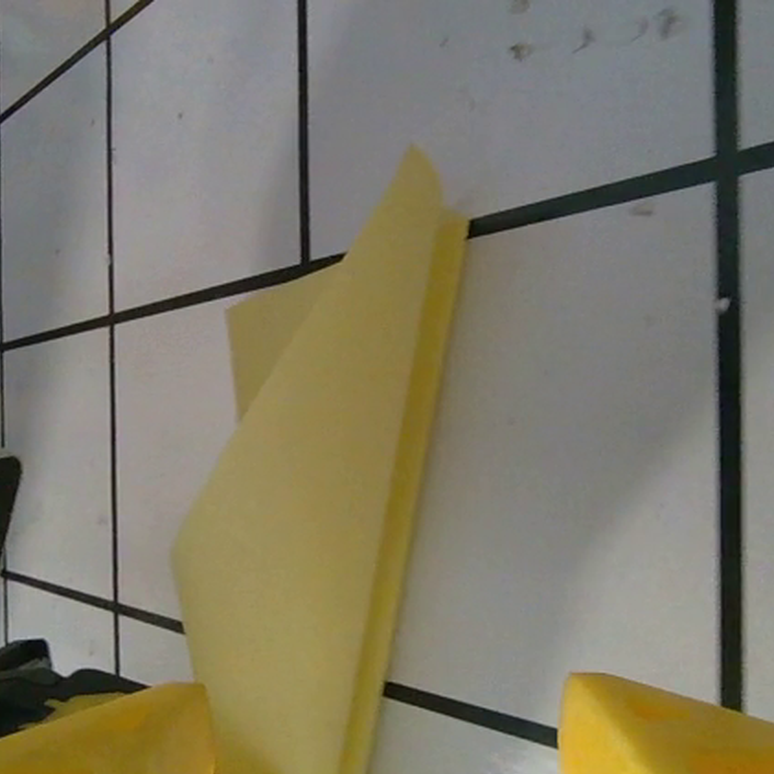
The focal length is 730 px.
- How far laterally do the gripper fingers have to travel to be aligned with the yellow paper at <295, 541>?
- left by 1.8 centimeters
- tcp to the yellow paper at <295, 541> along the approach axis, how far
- 6.9 centimeters
